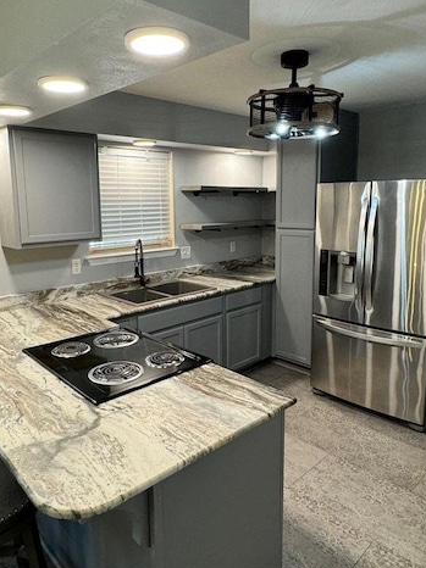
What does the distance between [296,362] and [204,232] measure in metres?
1.54

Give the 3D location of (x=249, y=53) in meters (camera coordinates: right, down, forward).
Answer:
(0.20, -1.26, 2.21)

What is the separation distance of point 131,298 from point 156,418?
213 cm

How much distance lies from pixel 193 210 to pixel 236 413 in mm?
2789

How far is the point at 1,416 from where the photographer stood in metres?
1.45

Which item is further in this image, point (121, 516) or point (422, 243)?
point (422, 243)

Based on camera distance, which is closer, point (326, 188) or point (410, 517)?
point (410, 517)

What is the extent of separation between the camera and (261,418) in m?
1.41

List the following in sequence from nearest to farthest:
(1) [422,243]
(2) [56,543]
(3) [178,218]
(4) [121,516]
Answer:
(4) [121,516]
(2) [56,543]
(1) [422,243]
(3) [178,218]

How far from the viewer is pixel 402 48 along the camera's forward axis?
2205mm

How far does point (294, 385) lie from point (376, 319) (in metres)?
1.01

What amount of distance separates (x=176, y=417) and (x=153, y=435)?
129mm

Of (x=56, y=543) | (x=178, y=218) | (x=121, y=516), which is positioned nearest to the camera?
(x=121, y=516)

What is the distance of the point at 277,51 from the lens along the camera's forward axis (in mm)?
2197

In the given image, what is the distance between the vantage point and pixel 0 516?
145 centimetres

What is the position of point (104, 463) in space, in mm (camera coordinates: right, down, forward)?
(-304, 498, 1185)

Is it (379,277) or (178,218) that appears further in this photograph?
(178,218)

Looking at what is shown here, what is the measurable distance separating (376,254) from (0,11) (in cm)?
268

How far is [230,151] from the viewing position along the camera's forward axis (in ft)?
13.5

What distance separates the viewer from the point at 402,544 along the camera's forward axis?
6.87 ft

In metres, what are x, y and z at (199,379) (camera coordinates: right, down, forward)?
(-0.06, 0.39, 1.73)

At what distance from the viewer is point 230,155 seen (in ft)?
14.1

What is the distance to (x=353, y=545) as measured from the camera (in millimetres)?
2089
